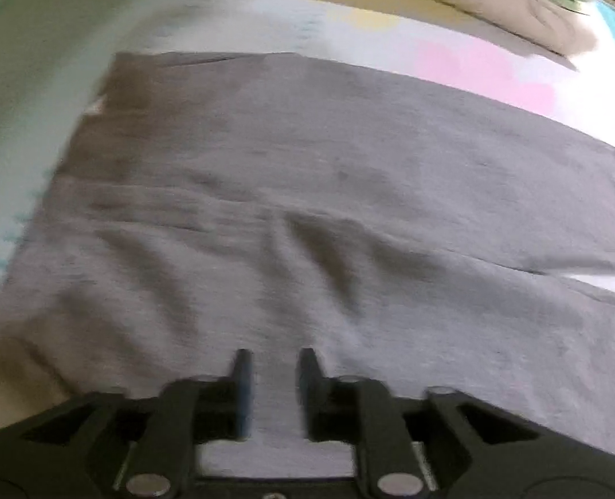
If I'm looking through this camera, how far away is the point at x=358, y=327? It's 29.3 centimetres away.
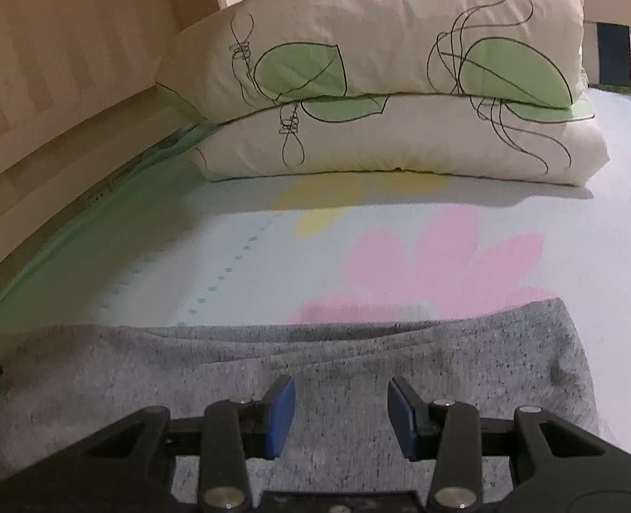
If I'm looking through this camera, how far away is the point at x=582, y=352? It's 23.0 centimetres away.
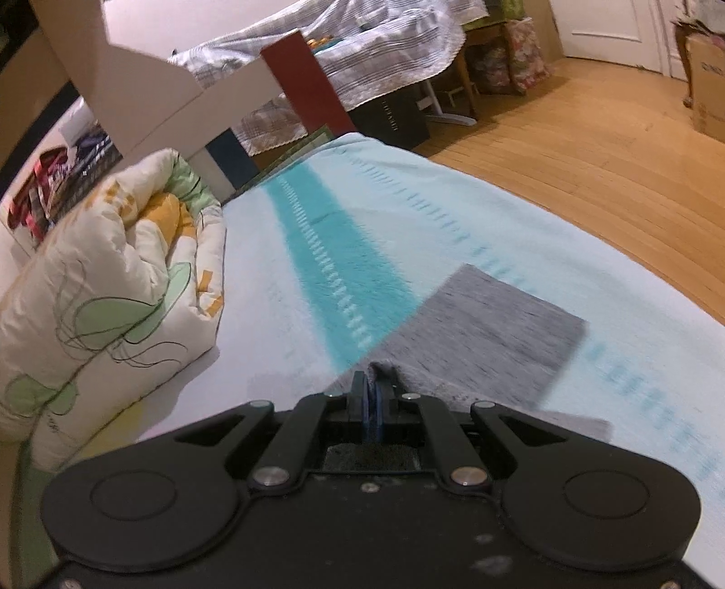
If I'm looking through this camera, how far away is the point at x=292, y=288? It's 47.5 centimetres away.
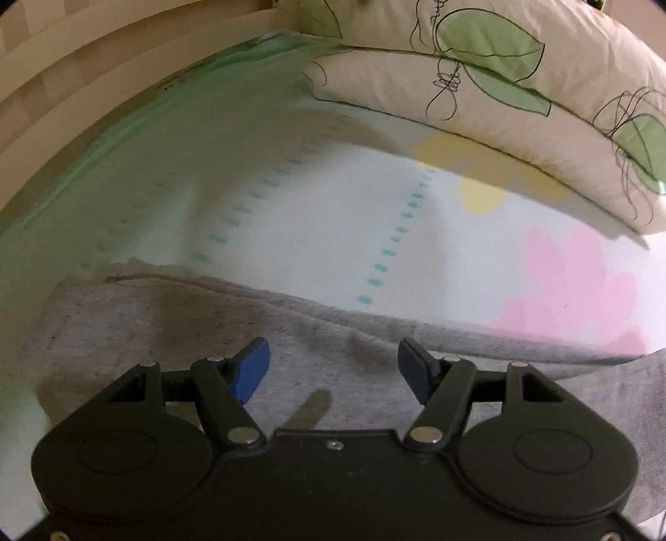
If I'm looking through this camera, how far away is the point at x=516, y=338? It's 19.2 centimetres away.
